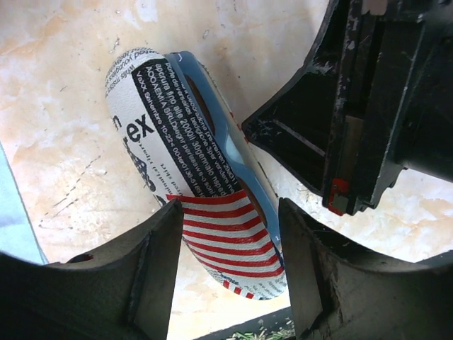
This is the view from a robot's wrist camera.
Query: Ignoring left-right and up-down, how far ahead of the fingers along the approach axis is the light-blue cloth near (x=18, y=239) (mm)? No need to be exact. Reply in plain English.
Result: 6 mm from the fingertips.
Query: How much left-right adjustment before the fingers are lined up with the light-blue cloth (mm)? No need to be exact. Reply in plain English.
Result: Maybe 153 mm to the left.
